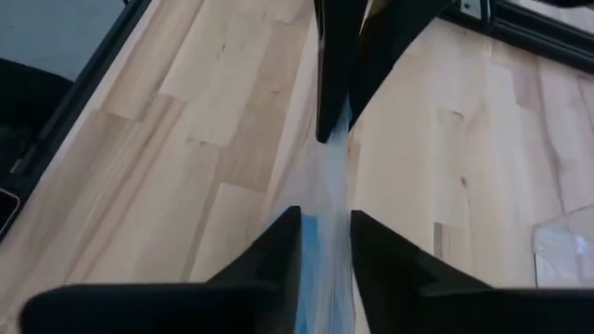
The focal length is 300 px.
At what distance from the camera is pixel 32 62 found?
111.8 centimetres

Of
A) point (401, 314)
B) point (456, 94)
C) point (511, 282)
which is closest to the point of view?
point (401, 314)

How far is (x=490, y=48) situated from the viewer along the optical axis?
45.5 cm

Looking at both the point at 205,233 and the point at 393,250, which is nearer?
the point at 393,250

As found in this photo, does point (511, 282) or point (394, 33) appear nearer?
point (394, 33)

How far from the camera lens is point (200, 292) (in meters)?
0.04

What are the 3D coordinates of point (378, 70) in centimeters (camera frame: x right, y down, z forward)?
(2.9, -3.6, 10.8)

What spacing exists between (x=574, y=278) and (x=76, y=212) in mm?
496

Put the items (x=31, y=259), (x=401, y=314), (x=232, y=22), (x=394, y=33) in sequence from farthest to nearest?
(x=232, y=22), (x=31, y=259), (x=394, y=33), (x=401, y=314)

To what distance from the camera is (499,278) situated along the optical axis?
1.011ft

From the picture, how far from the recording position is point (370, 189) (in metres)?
0.31

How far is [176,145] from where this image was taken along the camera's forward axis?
0.28m

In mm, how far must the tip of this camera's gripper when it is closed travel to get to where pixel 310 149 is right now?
210

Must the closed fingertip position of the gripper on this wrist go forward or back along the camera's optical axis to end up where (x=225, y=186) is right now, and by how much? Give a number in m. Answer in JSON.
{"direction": "forward", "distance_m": 0.172}

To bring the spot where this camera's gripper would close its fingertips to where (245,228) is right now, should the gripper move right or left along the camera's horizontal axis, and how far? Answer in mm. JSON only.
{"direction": "left", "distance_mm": 59}

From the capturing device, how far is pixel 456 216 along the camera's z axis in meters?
0.33

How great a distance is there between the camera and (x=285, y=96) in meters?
0.34

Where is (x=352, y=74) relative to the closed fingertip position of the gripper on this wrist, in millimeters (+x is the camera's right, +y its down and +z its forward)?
(9, -53, 1)

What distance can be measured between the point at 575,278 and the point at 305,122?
0.34 m

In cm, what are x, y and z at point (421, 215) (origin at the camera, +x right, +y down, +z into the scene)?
(12.9, 4.9, 31.6)

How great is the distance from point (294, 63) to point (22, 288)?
0.32 m

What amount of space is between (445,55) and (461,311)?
45.9 centimetres

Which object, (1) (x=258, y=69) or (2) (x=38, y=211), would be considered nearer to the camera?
(2) (x=38, y=211)

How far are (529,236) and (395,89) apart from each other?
228mm

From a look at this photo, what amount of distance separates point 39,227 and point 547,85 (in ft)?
2.11

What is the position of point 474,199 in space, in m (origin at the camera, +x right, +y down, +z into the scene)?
(0.199, 0.035, 0.339)

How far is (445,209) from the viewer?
0.33 meters
